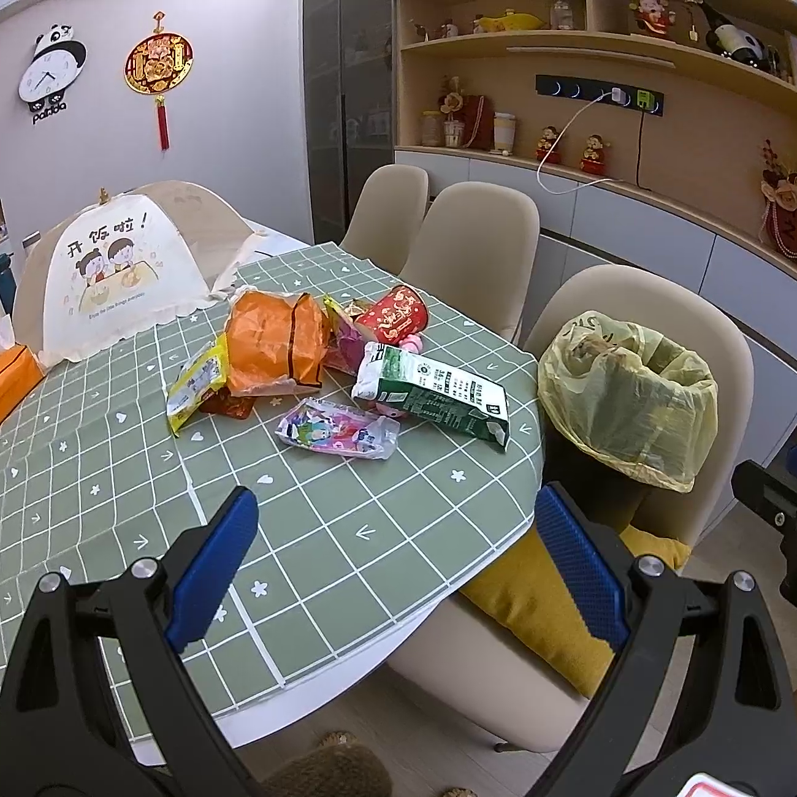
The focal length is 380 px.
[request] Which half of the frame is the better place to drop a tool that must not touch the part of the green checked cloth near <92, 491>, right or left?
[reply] Right.
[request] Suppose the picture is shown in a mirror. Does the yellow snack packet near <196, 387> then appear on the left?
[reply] No.
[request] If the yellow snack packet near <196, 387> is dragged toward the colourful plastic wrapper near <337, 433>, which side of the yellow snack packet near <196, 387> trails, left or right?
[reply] Left.
